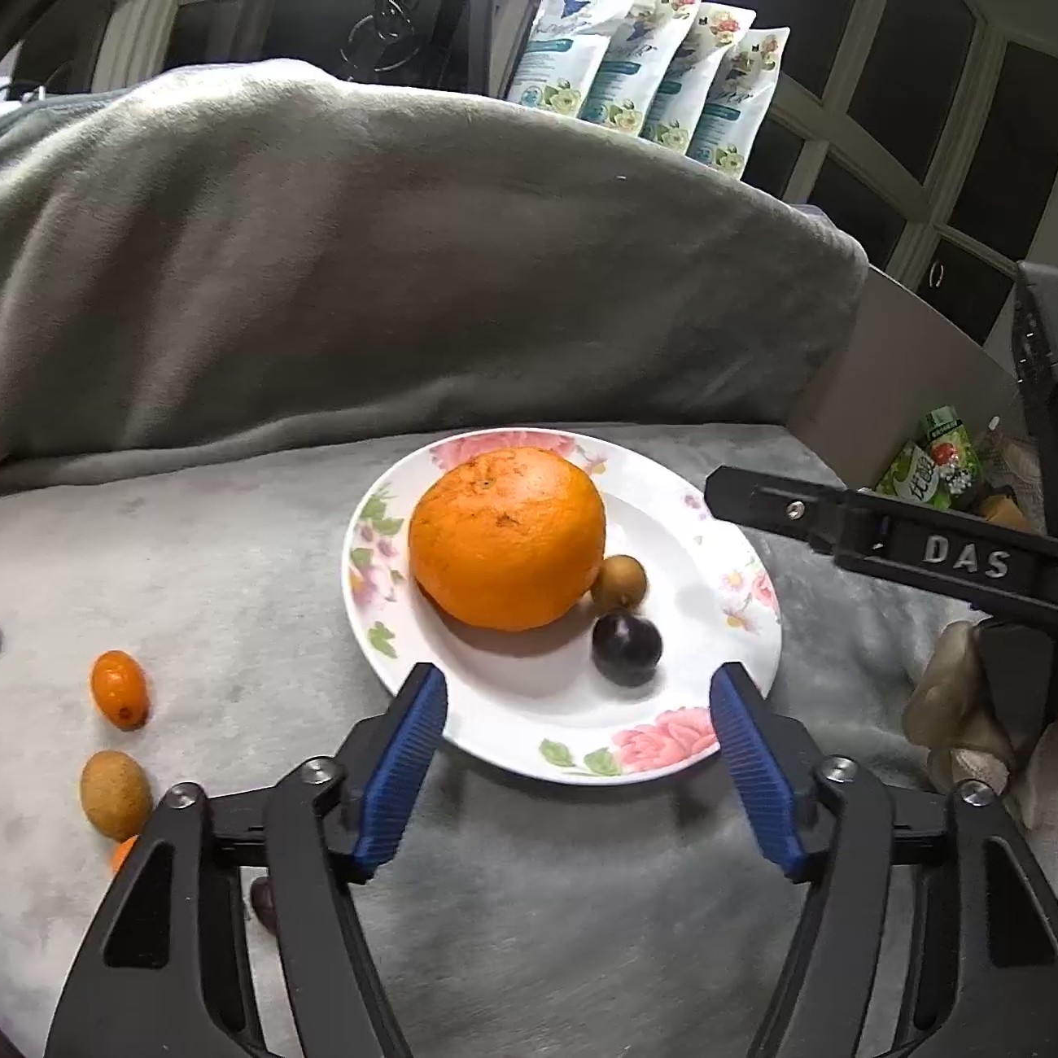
If a push sent the grey blanket-covered backrest at pixel 269,255 sliding away from the brown fruit at pixel 622,582, which direction would it head from the camera's viewpoint, right or left? left
Which way should the grey blanket-covered backrest at pixel 269,255 slide to reach the nearer side edge of the photo, left or right? left
If you cropped rows off the top of the photo one at a time, which of the grey blanket-covered backrest at pixel 269,255 or the brown fruit at pixel 622,582 would disappear first? the grey blanket-covered backrest
